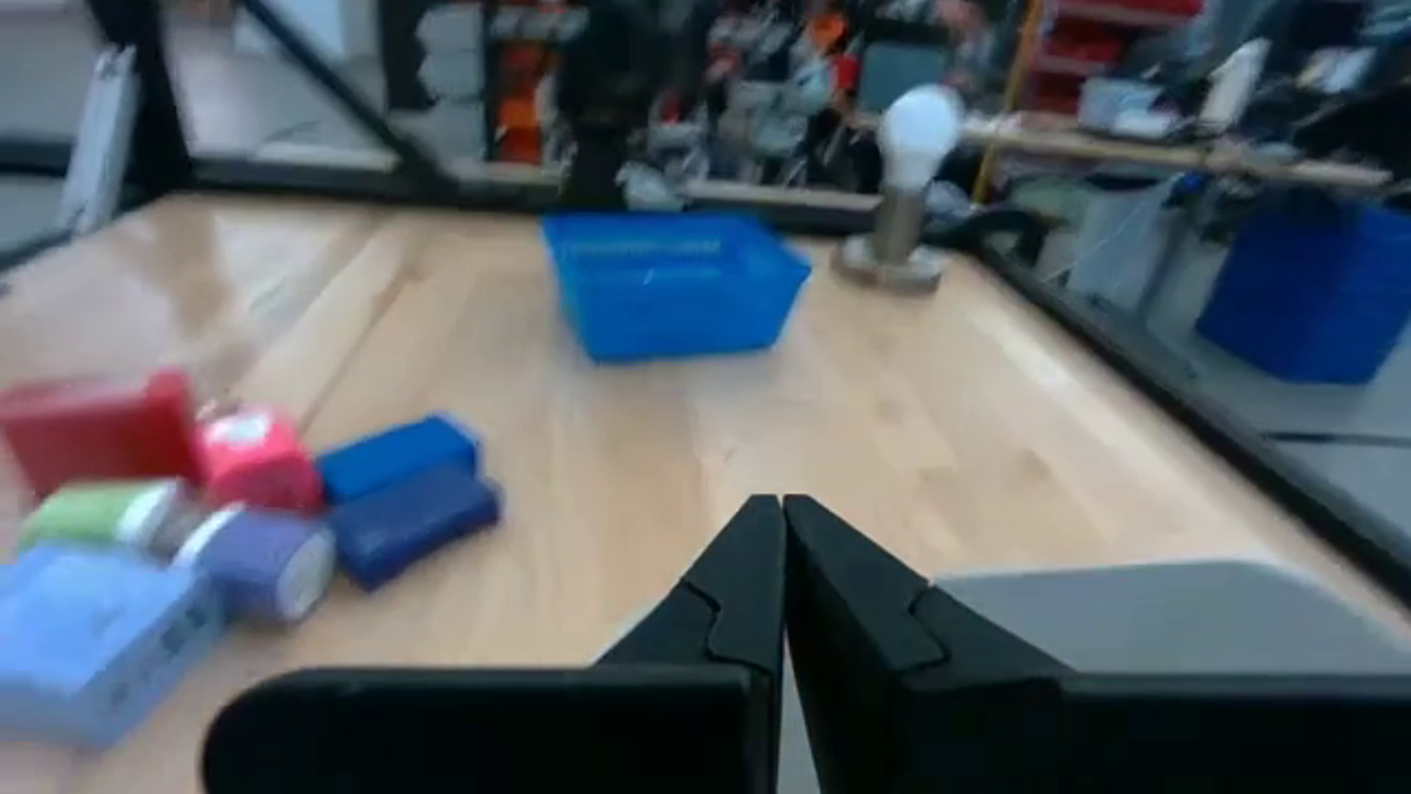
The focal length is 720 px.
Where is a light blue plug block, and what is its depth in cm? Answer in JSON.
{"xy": [111, 620], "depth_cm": 20.2}
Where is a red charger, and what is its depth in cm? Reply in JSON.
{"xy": [256, 462], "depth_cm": 26.2}
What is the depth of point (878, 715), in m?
0.06
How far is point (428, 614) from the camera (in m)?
0.25
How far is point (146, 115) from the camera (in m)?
0.57
